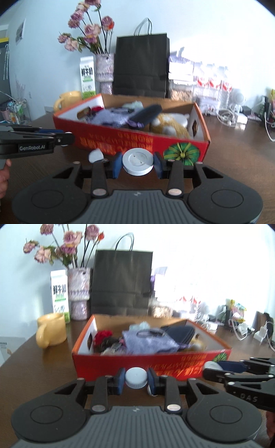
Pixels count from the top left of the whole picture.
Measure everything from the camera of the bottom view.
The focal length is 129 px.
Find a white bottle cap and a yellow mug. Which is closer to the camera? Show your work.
White bottle cap: at (136, 377), depth ≈ 12.6 cm
Yellow mug: at (51, 329), depth ≈ 30.6 cm
Depths: 12.6 < 30.6
Closer: white bottle cap
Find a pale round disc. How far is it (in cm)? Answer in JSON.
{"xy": [212, 365], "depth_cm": 17.6}
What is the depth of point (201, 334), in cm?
36.0
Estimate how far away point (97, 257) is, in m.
0.457
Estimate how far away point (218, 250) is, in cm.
55.8
